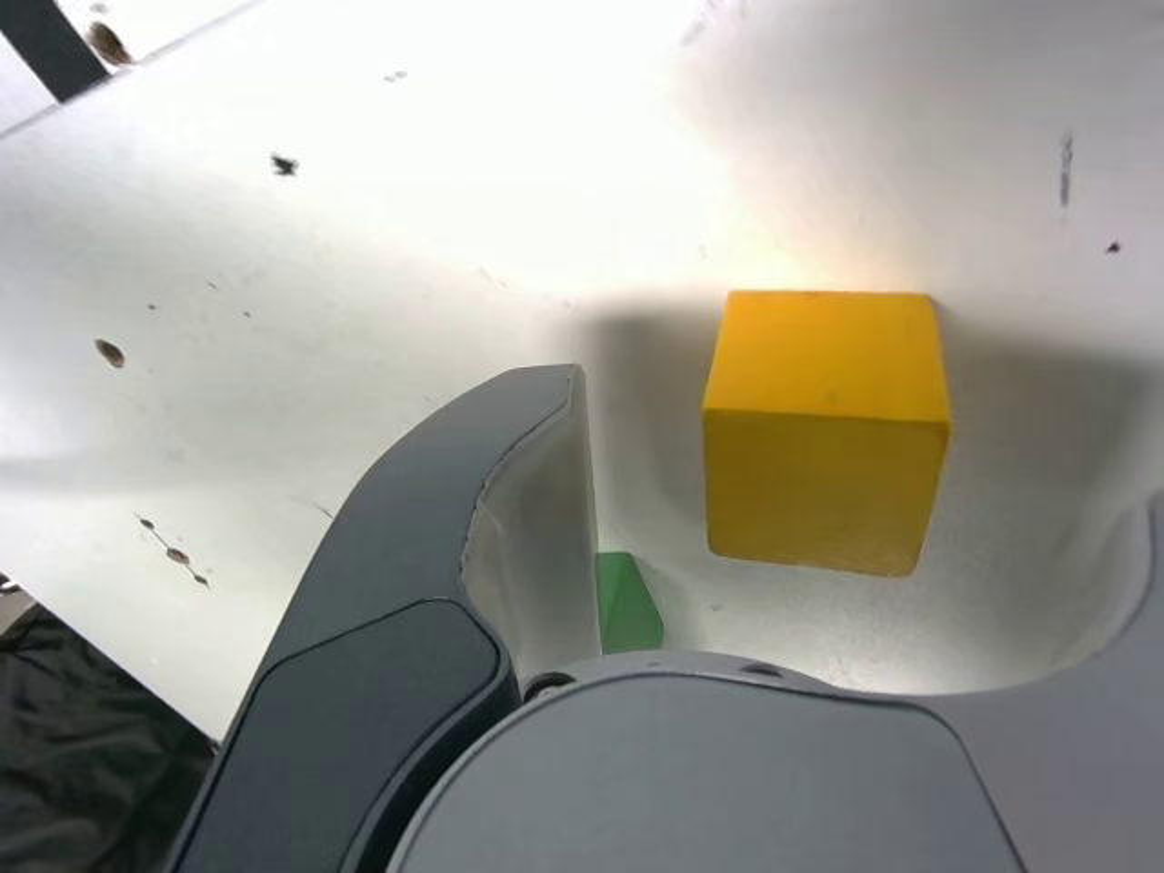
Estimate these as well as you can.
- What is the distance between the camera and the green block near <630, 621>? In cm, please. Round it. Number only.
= 22
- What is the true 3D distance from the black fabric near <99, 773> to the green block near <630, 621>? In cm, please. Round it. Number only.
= 73
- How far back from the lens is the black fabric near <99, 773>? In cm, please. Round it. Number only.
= 69
